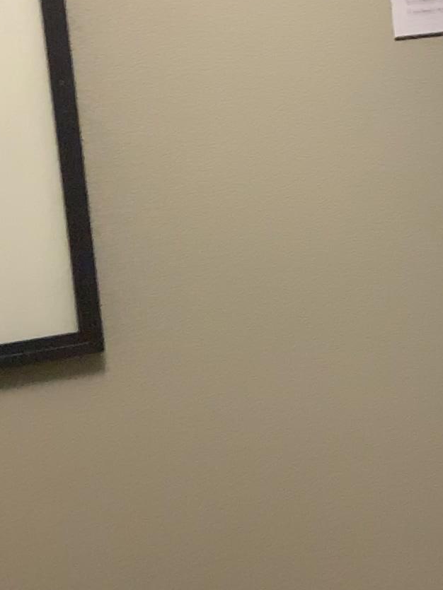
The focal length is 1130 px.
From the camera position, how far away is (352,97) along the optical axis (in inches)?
100

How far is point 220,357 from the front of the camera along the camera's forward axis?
2607 millimetres

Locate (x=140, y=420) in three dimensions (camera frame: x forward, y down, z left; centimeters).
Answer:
(260, 28, 18)

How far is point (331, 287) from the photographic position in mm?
2623

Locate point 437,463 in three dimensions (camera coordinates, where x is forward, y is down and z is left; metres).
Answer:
(2.76, 0.40, -0.52)

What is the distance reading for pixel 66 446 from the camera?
8.44 ft

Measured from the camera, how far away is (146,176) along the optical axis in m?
2.49

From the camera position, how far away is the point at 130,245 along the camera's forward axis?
2515 mm

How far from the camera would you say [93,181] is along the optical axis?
2.47 metres

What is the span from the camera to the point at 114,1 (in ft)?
7.89

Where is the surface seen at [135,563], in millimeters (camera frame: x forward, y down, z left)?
(2660, 599, 191)

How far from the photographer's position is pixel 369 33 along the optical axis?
99.3 inches
